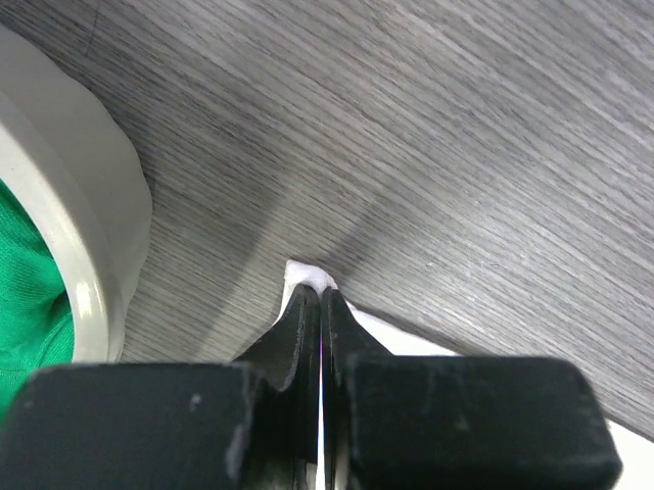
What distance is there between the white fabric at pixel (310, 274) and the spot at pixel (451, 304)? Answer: 5 centimeters
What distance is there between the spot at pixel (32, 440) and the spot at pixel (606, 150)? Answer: 15 centimeters
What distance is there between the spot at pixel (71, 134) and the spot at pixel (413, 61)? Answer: 9 centimeters
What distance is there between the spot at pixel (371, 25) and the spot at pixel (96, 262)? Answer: 9 centimeters
